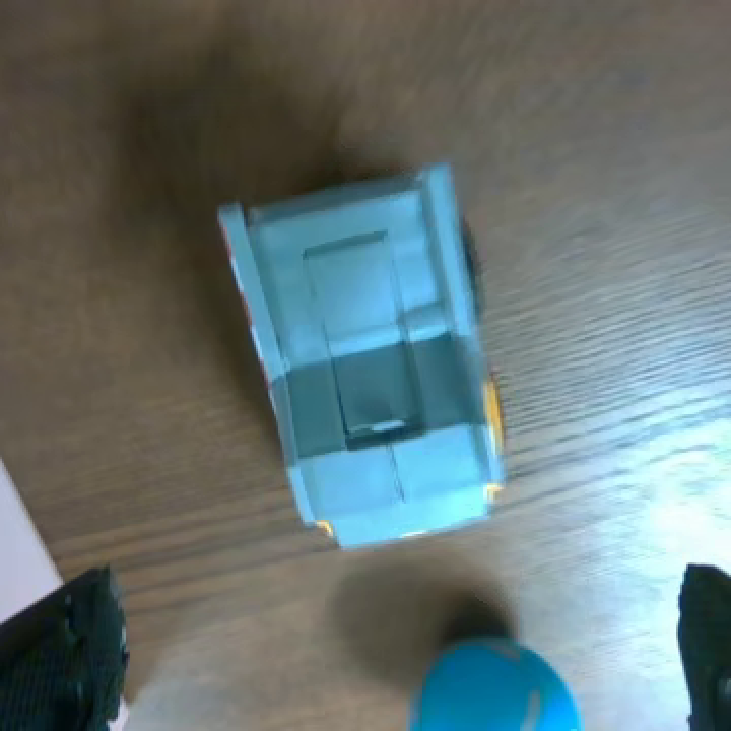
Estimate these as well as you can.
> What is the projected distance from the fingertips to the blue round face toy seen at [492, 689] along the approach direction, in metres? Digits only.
0.075
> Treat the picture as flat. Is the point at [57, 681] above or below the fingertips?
below
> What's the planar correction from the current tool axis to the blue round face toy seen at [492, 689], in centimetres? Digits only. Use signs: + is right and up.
[3.4, -11.0]
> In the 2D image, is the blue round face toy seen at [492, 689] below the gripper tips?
yes
